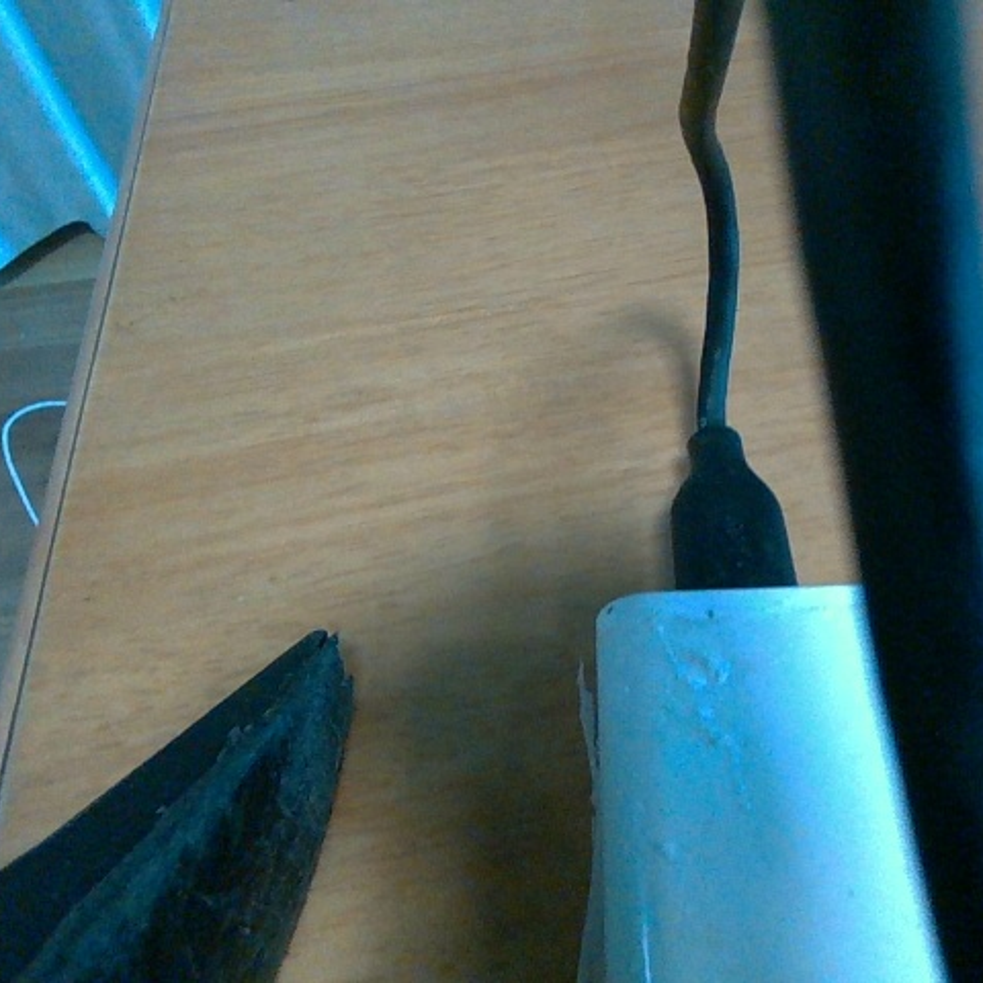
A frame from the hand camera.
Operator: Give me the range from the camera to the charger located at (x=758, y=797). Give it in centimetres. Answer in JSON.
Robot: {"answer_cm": 8.1}
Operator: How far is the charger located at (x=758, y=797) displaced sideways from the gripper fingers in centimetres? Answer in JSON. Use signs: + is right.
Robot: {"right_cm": 0.8}
